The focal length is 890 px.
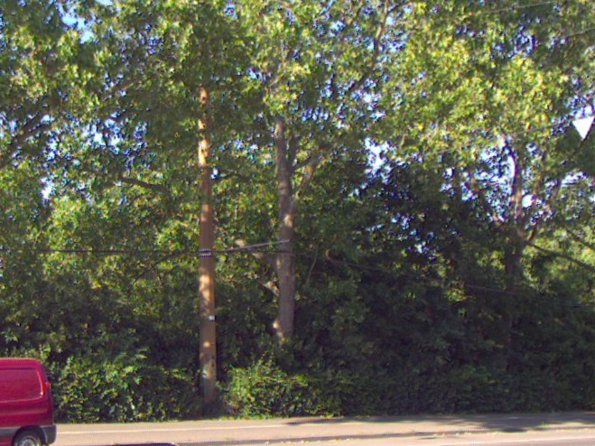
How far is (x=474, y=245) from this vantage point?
3163cm

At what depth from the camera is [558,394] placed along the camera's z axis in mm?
36446

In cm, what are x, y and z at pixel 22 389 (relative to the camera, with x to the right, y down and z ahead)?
(-458, 266, 1439)

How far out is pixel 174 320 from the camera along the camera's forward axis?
25.6 meters

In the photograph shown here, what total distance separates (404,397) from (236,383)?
277 inches

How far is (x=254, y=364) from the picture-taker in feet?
86.0

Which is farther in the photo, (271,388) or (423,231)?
(423,231)

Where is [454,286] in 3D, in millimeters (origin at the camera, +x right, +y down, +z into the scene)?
(5335, 2246, 33511)

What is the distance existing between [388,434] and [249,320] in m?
6.81

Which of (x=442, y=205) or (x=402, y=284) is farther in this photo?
(x=442, y=205)

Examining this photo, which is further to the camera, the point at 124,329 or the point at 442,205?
the point at 442,205

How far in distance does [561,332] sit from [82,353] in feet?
68.9

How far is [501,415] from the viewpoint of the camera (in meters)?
29.1

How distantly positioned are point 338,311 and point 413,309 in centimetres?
302

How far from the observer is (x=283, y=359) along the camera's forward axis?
27640 millimetres

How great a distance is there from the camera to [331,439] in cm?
1996

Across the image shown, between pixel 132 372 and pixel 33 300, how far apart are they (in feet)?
10.5

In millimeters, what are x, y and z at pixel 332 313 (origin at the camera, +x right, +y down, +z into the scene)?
(1021, 2632, 27722)

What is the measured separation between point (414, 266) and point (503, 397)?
6.17m

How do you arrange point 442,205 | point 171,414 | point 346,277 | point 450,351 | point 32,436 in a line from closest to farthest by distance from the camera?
point 32,436, point 171,414, point 346,277, point 442,205, point 450,351

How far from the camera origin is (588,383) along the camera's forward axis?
37458 mm

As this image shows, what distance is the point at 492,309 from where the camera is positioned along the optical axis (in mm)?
33566

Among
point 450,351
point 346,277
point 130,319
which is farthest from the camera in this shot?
point 450,351
